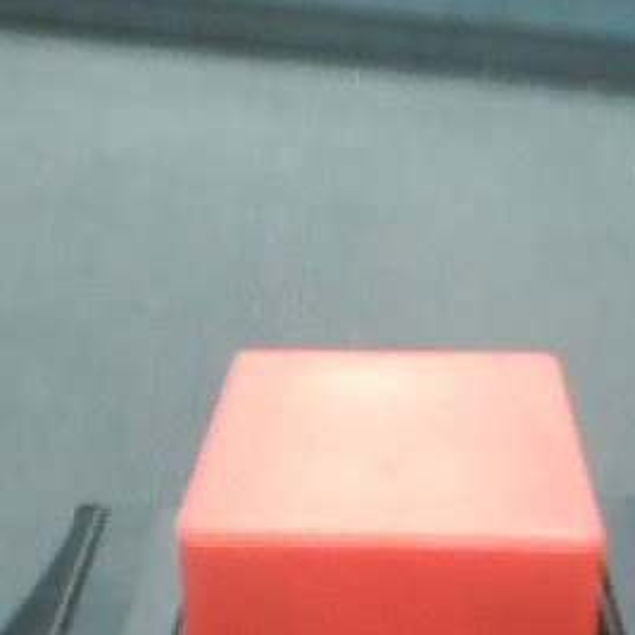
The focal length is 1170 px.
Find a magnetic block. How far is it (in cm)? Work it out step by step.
Location: (391, 536)
Opposite edges: (186, 605), (598, 605)
Size in pixels = 598 - 186 = 412 px
Real size ≈ 3.2 cm
Depth = focal length * real size / size in pixels = 1170 * 3.2 / 412 = 9.1 cm
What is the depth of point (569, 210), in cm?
74.5
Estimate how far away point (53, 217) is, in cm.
67.0
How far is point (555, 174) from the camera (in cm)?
79.7
